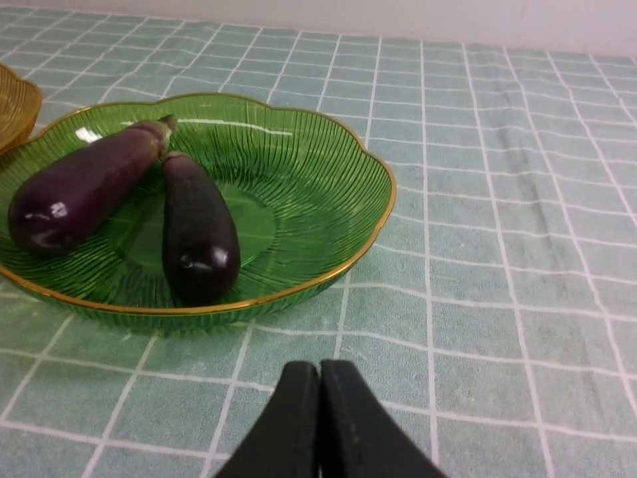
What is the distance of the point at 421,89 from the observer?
597mm

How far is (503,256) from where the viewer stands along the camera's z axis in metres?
0.379

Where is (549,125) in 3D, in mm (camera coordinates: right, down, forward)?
(202, -99, 538)

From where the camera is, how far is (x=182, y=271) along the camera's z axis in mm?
304

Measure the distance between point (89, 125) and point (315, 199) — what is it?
0.565ft

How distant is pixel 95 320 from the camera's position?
0.313 meters

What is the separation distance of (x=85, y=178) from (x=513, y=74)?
1.521 feet

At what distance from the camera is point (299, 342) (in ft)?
1.010

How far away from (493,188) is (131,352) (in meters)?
0.283

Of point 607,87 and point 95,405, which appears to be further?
point 607,87

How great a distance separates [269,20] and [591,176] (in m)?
0.440

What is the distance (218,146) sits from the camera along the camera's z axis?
0.454 metres

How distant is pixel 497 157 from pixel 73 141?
0.321 m

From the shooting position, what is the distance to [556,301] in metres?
0.346

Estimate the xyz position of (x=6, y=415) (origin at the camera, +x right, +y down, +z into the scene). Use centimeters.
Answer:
(-13.8, 7.8, 26.2)

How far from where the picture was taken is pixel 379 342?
309 millimetres

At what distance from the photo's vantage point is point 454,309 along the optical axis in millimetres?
335

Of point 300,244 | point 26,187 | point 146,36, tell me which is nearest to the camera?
point 26,187

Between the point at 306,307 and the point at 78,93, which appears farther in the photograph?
the point at 78,93

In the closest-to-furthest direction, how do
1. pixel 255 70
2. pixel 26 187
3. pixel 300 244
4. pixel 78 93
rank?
1. pixel 26 187
2. pixel 300 244
3. pixel 78 93
4. pixel 255 70

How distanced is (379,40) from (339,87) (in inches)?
6.11

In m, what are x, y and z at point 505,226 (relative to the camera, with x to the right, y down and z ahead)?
(0.125, -0.009, 0.407)

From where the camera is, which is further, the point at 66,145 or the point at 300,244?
the point at 66,145
